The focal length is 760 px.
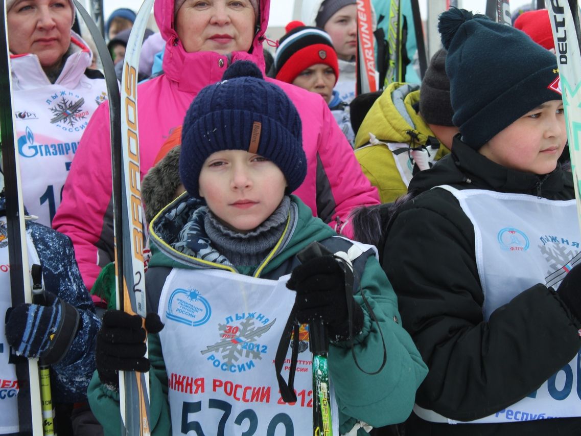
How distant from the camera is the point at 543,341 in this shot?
6.72 ft

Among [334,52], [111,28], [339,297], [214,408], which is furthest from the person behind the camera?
[111,28]

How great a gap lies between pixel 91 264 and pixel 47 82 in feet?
3.59

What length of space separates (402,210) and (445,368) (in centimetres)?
53

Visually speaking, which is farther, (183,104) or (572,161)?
(183,104)

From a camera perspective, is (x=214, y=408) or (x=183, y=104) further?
(x=183, y=104)

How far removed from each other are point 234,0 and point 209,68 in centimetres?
32

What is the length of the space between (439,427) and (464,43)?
1212 millimetres

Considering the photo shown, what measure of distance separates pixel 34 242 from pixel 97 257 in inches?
19.7

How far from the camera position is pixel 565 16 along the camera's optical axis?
2.06m

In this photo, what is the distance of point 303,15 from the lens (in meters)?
6.30

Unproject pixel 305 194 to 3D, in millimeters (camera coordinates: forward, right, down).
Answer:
(2989, 60, -90)

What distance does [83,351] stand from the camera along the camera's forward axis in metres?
2.27

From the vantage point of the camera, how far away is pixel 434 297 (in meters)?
2.19

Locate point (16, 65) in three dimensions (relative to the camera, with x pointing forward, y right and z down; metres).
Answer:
(3.40, -1.22, -0.68)

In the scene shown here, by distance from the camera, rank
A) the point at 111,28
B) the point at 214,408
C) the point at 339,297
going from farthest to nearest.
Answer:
1. the point at 111,28
2. the point at 214,408
3. the point at 339,297

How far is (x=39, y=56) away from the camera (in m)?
3.51

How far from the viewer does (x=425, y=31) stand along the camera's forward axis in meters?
9.33

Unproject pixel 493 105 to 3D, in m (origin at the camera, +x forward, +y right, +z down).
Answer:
(2.34, 0.62, -0.35)

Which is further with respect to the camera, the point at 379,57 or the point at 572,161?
the point at 379,57

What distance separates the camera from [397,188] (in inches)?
141

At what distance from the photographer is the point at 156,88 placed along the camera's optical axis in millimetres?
3260

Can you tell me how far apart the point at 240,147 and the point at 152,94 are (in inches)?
45.0
